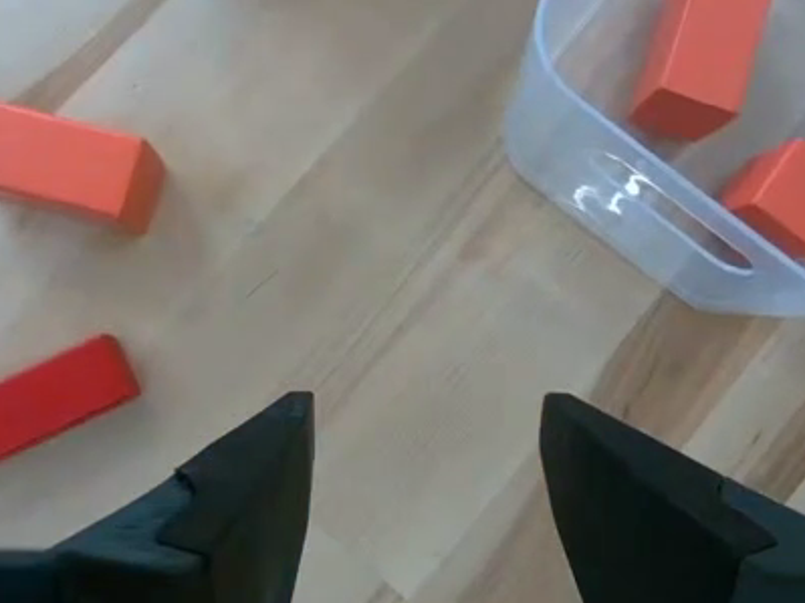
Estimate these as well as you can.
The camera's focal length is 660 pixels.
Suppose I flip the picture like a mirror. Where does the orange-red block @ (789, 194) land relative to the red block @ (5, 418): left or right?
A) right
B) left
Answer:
B
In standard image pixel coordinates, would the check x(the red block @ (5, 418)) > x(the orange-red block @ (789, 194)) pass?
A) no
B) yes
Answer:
A
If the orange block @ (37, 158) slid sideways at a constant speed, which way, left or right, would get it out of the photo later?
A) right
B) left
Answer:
A
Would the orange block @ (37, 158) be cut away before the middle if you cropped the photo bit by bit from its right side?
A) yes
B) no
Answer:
B
